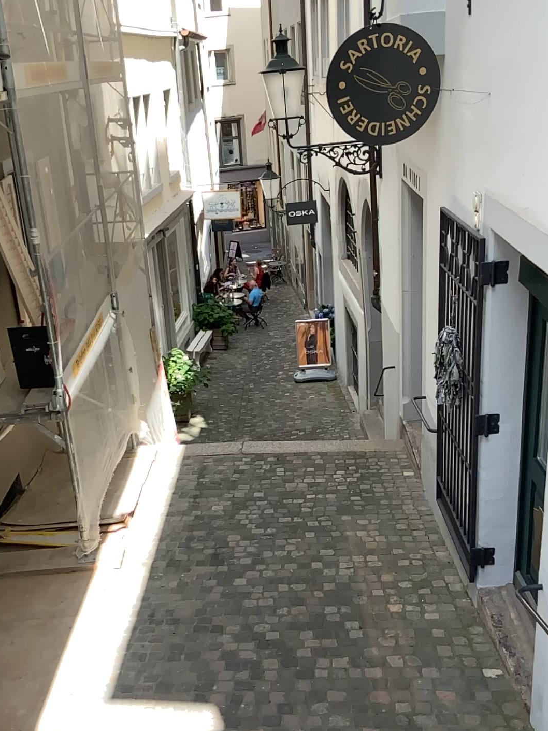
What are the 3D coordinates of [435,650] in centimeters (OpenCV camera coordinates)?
(89, 157, 449)

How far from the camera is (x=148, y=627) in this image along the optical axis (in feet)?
16.1

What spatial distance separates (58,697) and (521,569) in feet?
8.73

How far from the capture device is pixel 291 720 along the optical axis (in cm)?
395

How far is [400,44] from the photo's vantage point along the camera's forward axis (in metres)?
4.39

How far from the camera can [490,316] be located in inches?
176

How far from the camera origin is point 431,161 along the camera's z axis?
16.6ft

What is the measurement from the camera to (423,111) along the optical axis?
451cm

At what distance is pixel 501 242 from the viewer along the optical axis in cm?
429

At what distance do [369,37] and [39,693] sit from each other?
3.83 m

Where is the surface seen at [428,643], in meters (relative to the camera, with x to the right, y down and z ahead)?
(0.86, 1.56, 4.57)

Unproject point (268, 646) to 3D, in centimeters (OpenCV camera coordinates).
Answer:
(-3, 159, 461)

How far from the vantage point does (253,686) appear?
14.0 ft

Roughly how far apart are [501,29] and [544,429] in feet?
6.65

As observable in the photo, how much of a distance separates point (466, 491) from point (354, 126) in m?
2.22

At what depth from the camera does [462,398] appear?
4837mm
